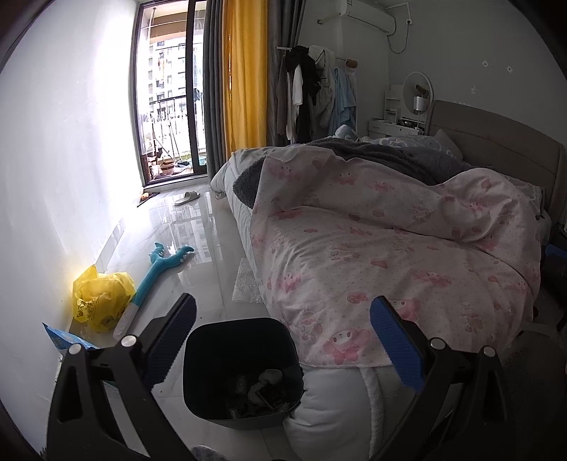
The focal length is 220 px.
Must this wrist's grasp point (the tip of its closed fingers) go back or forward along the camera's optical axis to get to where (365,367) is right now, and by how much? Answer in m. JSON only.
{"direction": "forward", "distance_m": 0.080}

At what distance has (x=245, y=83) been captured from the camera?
161.8 cm

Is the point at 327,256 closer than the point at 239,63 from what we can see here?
Yes

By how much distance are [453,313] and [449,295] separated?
0.037 metres

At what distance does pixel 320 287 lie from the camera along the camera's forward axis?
32.6 centimetres

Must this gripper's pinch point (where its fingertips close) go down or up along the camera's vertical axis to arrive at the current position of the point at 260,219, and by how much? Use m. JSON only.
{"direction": "up", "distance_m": 0.072}

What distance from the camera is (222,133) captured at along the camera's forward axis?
176.7 cm

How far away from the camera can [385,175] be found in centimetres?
51.5

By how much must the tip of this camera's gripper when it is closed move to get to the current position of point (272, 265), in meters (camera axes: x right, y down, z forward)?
(-0.020, 0.032, 0.342)

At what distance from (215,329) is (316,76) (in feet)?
6.822

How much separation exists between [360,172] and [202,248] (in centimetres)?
93.4

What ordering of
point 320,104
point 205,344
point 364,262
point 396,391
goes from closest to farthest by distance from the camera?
point 396,391 → point 364,262 → point 205,344 → point 320,104

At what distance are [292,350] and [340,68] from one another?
2421 mm

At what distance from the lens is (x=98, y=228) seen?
3.128 feet

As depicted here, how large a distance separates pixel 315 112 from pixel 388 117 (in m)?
1.126

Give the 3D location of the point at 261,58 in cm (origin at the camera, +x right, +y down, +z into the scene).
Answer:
(-18.6, -163.8, 152.6)

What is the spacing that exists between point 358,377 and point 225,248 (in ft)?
3.379

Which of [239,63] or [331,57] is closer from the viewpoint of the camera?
[239,63]

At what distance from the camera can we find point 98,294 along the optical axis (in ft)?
2.027

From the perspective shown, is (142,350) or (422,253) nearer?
(142,350)

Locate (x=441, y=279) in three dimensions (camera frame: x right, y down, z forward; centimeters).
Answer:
(26.9, 7.5, 29.1)

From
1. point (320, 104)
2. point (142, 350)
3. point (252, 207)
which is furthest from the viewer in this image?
point (320, 104)

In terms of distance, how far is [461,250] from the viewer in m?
0.365

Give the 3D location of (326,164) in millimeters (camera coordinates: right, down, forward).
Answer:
(111, -177, 517)

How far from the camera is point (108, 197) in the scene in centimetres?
113.2

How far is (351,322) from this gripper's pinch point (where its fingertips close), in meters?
0.177

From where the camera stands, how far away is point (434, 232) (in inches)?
16.89
